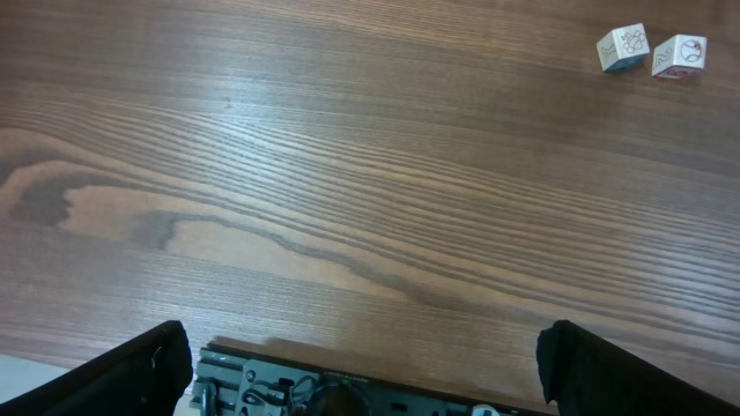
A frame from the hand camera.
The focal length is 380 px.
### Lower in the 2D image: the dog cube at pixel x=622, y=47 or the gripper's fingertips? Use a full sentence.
In the 2D image, the gripper's fingertips appear lower than the dog cube at pixel x=622, y=47.

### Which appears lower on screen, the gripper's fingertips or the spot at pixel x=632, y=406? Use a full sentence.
In the camera image, the spot at pixel x=632, y=406 appears lower than the gripper's fingertips.

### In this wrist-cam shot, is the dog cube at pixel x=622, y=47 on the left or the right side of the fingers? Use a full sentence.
The side of the gripper that the dog cube at pixel x=622, y=47 is on is the right.

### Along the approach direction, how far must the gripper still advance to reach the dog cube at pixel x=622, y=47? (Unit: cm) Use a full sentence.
The dog cube at pixel x=622, y=47 lies ahead of the gripper tips, along the gripper axis, by 32.2 centimeters.

